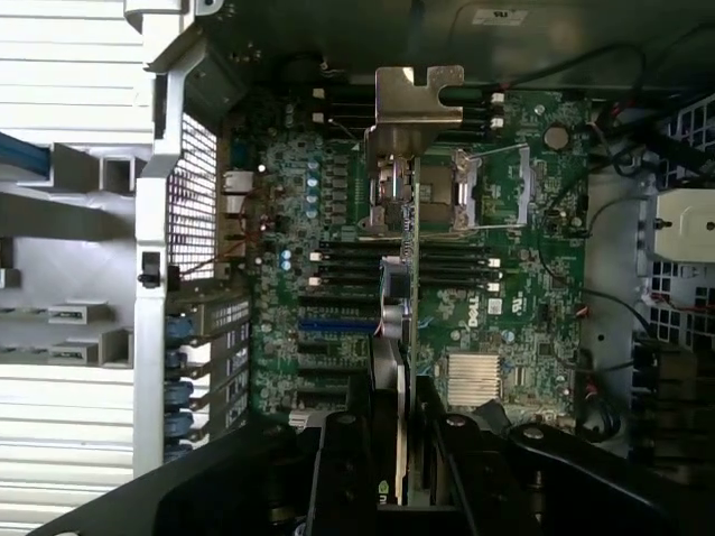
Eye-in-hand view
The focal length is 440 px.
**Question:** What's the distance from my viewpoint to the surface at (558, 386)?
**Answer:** around 37.6 centimetres

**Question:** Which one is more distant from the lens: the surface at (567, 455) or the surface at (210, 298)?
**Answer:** the surface at (210, 298)

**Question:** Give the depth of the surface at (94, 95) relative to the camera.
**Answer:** around 41.3 centimetres

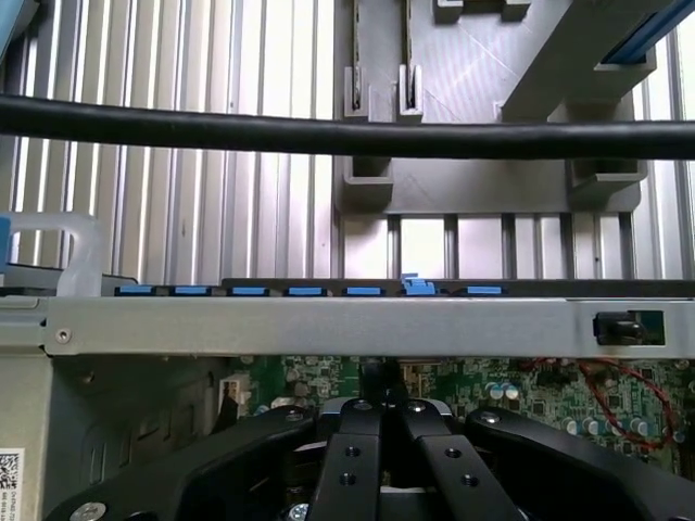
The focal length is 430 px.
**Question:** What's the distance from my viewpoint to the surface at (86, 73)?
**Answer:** around 32.4 centimetres

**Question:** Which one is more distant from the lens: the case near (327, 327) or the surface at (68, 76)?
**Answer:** the surface at (68, 76)

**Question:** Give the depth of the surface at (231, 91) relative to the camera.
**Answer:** around 31.6 centimetres

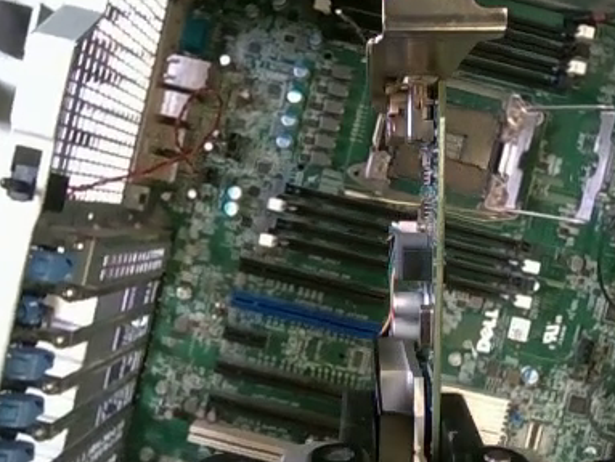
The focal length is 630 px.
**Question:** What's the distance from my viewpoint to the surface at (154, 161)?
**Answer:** around 36.4 centimetres

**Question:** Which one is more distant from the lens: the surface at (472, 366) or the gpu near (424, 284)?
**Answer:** the surface at (472, 366)

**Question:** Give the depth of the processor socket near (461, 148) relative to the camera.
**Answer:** around 36.1 centimetres

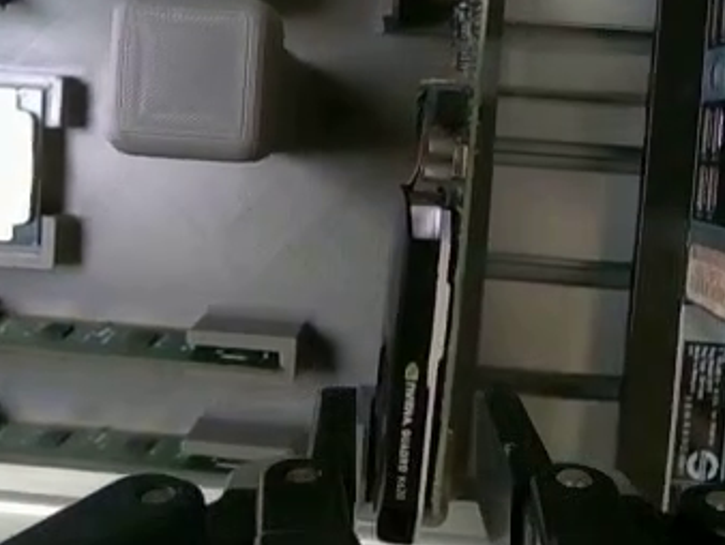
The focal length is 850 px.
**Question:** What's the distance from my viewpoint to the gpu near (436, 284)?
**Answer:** around 21.3 centimetres

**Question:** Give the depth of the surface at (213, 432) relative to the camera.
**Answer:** around 28.8 centimetres

